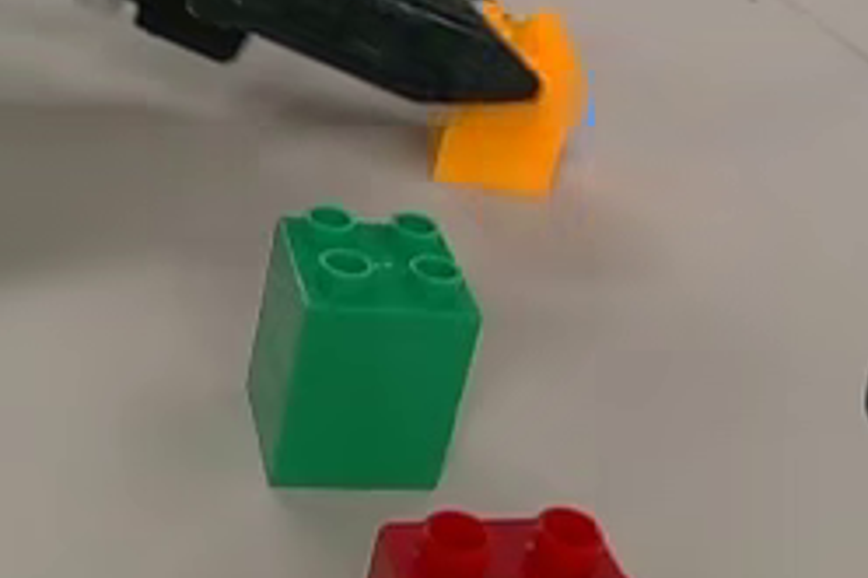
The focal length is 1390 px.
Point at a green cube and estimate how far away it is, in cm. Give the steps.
Pixel: (365, 331)
Endpoints: (352, 484), (375, 223)
Apparent size = √((375 - 352)² + (484 - 223)²) = 262 px
Physical size ≈ 4.8 cm
Distance from the camera = focal length × physical size / apparent size = 1390 × 4.8 / 262 = 25.5 cm
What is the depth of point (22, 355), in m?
0.27
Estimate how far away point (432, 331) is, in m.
0.24
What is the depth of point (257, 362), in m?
0.27
